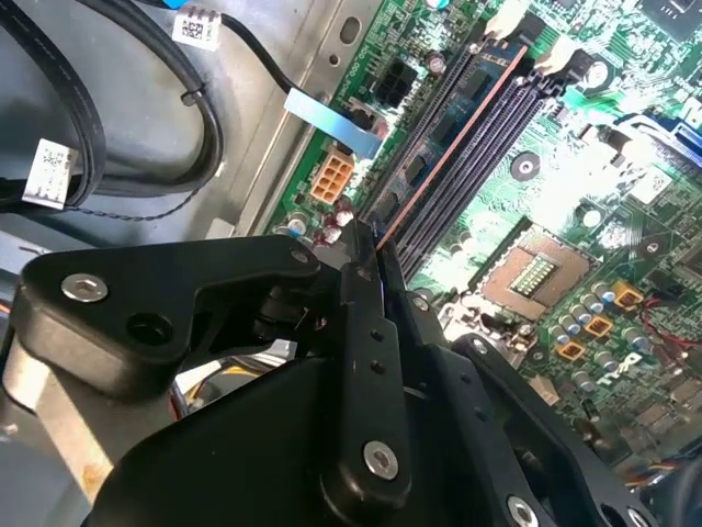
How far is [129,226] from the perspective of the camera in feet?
0.666

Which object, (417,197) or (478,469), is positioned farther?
(417,197)

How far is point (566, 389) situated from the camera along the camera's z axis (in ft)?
0.767

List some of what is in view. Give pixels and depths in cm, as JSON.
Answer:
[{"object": "ram", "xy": [444, 138], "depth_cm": 16.4}]

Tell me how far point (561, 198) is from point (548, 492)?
130mm

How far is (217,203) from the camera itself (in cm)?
19.7

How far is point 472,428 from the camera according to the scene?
7.5 centimetres

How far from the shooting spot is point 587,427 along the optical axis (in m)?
0.251

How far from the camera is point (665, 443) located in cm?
23.8

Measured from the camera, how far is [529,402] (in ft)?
0.329

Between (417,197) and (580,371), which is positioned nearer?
(417,197)

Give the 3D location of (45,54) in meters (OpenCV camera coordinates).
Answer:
(-0.101, -0.069, 0.142)

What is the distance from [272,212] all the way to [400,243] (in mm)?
56

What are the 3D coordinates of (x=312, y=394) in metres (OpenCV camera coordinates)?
(-0.007, 0.024, 0.079)

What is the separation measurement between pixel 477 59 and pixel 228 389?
21.2 centimetres

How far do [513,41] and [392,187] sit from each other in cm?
6.5

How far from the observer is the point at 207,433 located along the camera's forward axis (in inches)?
2.46

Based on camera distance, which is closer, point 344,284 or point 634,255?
point 344,284
